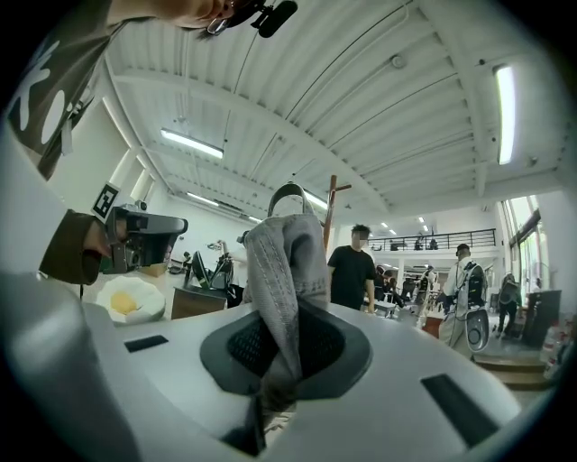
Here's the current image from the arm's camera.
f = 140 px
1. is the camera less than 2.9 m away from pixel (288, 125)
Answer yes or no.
yes
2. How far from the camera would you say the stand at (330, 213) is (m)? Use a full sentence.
The estimated depth of the stand at (330, 213) from the camera is 0.67 m.
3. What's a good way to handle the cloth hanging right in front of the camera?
Pinch a fold firmly and lift gently.
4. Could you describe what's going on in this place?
This is a bright, high-ceilinged indoor workspace with white walls, long strip lights and a railed upper level at the back. A piece of cloth hangs up close in front of the camera, while someone at the left holds a dark handheld device. Other people and various equipment can be seen further back.
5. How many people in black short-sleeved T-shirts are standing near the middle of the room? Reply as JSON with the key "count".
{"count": 1}
